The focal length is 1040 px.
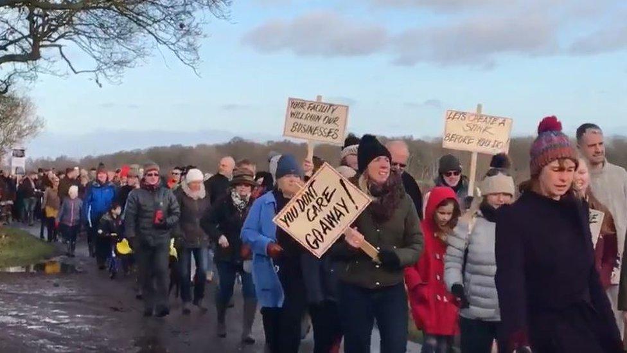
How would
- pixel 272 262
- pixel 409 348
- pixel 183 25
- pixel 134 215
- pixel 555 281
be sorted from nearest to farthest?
pixel 555 281, pixel 272 262, pixel 409 348, pixel 134 215, pixel 183 25

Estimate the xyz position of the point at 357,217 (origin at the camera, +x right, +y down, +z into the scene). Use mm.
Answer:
(294, 271, 6953)

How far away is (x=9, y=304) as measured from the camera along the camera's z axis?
14.2 metres

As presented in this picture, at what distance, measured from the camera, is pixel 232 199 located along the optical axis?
10.8 m

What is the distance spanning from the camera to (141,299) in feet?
48.2

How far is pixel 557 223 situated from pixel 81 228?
22.2m

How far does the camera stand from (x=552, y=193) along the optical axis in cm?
495

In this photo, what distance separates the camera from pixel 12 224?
3862 centimetres

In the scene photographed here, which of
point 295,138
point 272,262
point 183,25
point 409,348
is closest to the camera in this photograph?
point 272,262

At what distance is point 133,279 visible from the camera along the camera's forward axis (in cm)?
1748

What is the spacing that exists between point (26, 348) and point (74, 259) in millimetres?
12096

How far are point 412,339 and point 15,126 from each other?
58.5 meters

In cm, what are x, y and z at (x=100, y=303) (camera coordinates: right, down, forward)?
(-291, 174, 1423)

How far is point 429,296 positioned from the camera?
7840 mm

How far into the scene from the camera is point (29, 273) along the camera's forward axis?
62.4 feet

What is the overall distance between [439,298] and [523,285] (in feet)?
10.2

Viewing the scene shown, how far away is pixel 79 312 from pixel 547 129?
921 cm

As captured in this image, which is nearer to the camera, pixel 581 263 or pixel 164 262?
pixel 581 263

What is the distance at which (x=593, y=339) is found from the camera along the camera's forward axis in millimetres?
4781

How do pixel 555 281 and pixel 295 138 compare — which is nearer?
pixel 555 281

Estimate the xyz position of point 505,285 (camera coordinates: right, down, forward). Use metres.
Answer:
(0.88, 0.50, 4.78)

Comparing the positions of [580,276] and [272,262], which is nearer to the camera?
[580,276]

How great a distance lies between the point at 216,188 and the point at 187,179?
49cm
